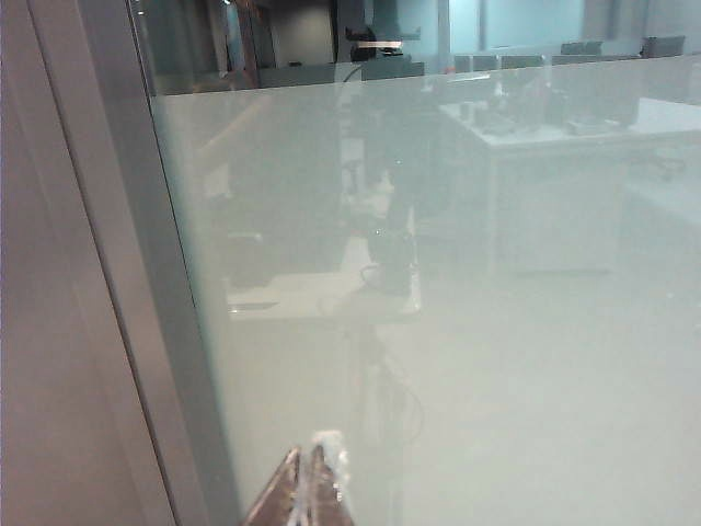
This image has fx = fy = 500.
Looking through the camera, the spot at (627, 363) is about 0.397 meters away.
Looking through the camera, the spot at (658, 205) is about 0.352 meters away.
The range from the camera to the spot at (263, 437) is 0.451 meters.
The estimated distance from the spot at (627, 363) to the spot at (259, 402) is 0.306 meters.
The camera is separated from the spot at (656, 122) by 0.333 meters.
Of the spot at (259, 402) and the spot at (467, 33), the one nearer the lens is the spot at (467, 33).
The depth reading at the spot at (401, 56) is 0.330 meters.
